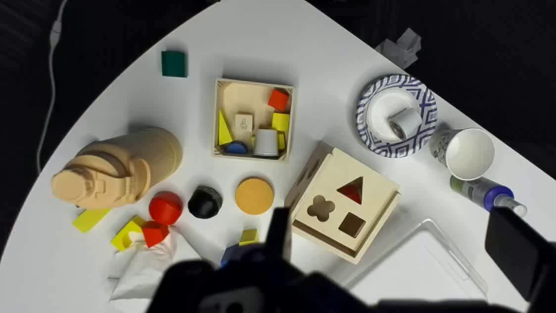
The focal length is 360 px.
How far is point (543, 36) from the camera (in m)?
1.501
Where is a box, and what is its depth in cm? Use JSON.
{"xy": [421, 267], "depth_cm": 64.8}
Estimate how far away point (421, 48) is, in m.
1.473
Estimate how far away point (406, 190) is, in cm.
73.4
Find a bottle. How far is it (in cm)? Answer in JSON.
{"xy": [158, 154], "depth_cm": 55.6}
